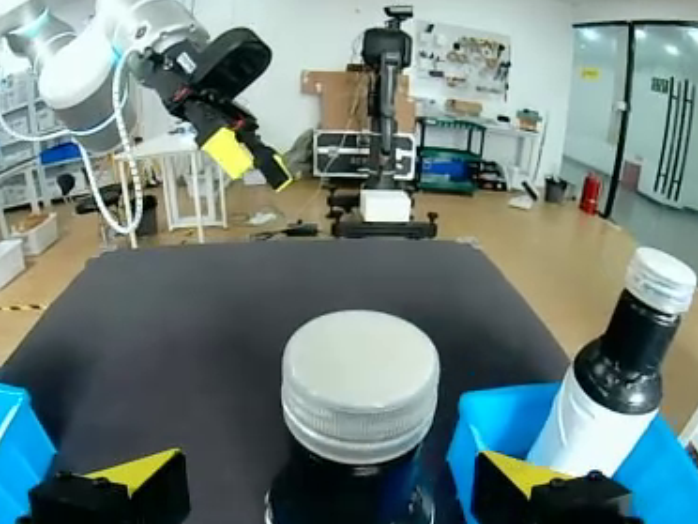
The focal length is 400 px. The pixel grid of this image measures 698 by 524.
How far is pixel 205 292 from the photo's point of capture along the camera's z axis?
1.655 feet

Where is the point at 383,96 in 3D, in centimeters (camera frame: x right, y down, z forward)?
(21.0, -102.4, 229.4)

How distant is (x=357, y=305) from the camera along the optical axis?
492 millimetres

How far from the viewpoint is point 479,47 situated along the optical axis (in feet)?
12.601

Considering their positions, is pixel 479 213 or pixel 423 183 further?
pixel 423 183

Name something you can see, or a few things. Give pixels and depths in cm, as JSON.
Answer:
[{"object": "bottle", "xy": [353, 425], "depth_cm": 8.3}]

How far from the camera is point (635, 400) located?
0.522 feet

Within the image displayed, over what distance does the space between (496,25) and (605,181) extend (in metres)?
2.109

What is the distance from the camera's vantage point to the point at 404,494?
0.330 feet

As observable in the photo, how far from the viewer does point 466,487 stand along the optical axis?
23.2cm

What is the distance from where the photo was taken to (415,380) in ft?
0.287

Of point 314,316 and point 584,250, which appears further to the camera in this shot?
point 584,250

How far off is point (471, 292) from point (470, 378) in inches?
7.25

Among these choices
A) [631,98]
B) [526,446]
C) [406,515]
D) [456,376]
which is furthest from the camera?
[631,98]

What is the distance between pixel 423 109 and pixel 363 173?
1.161 meters

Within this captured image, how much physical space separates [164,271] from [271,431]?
0.353 m

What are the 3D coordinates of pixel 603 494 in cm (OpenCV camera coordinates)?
(5.2, 4.5, 5.8)

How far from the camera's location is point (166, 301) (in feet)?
1.578
